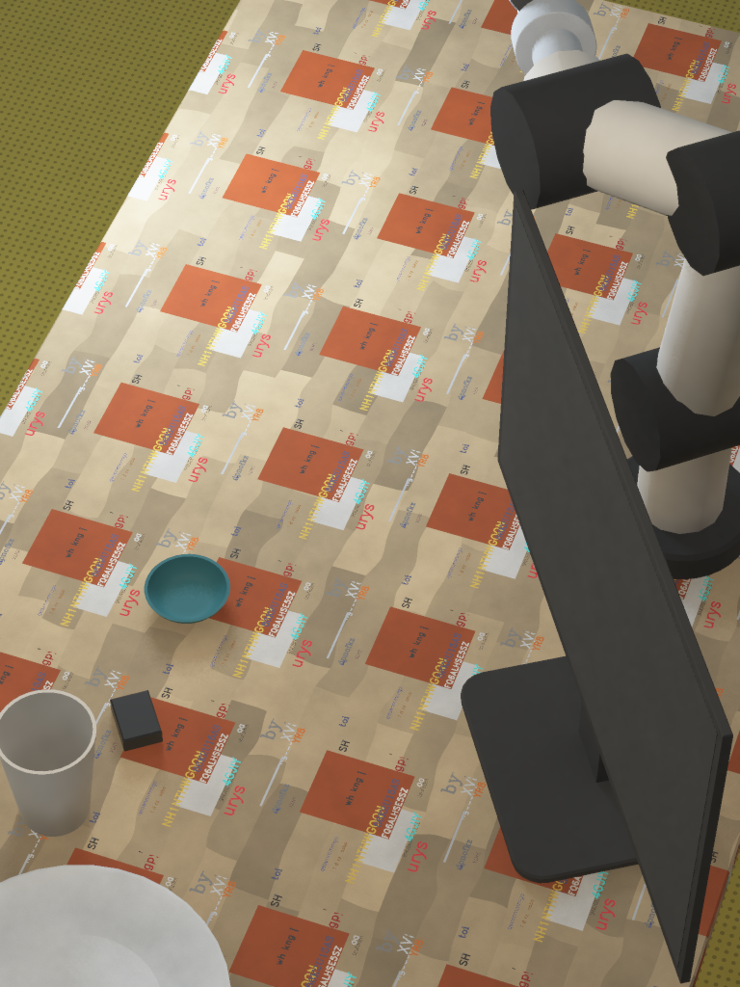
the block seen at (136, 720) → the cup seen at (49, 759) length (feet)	0.3
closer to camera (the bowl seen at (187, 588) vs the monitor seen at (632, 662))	monitor
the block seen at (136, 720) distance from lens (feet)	8.5
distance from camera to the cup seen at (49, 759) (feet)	8.4
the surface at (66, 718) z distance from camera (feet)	8.3
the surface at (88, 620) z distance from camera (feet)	8.8
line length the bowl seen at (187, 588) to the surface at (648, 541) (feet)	2.1
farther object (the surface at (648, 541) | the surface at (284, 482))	surface at (284, 482)
